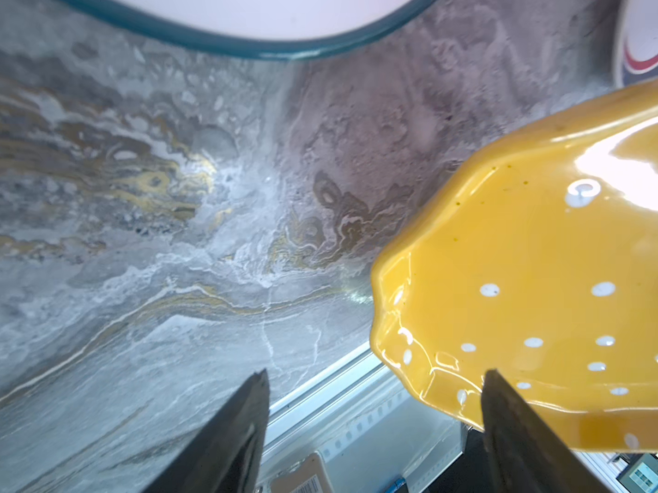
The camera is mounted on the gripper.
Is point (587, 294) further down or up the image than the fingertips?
up

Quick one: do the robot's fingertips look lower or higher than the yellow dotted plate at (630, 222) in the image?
lower

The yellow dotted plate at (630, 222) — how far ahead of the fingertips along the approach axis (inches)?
1.1

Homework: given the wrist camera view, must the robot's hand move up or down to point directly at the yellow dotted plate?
up

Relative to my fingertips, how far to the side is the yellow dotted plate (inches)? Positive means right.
3.3

